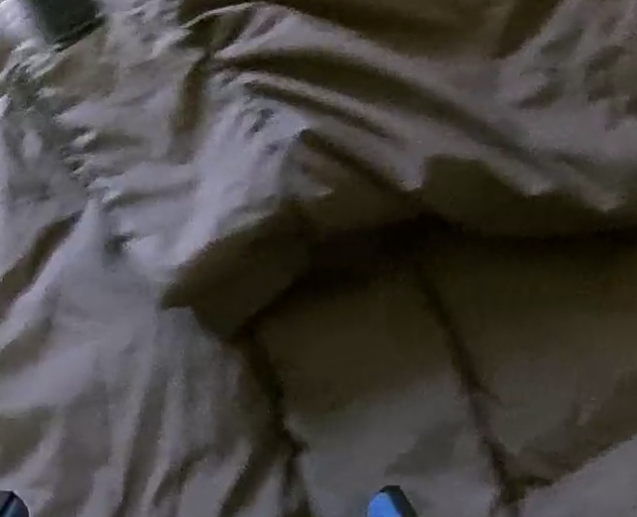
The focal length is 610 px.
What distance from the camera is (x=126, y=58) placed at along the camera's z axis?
0.471ft

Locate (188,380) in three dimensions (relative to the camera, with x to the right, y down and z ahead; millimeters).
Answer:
(-31, 29, 141)

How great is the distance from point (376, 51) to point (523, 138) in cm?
3.8

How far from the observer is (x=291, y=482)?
0.444ft

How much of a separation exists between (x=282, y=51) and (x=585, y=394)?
10.7 cm

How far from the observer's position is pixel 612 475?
0.412ft

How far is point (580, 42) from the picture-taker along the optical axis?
0.443 ft

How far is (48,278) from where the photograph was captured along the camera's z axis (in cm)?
14.9

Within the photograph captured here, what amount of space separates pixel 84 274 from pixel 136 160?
0.034 m

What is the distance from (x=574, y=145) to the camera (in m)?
0.129

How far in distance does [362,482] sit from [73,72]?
0.126m

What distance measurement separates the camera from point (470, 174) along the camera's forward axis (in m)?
0.125

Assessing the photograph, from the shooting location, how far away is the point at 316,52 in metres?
0.133

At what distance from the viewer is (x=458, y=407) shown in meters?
0.137

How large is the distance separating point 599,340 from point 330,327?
0.068m

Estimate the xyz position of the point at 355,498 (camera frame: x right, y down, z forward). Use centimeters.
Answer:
(1.0, 5.5, 13.2)

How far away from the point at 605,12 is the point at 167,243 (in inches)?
4.90

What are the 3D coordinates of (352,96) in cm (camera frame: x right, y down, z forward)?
(0.8, -3.6, 13.1)
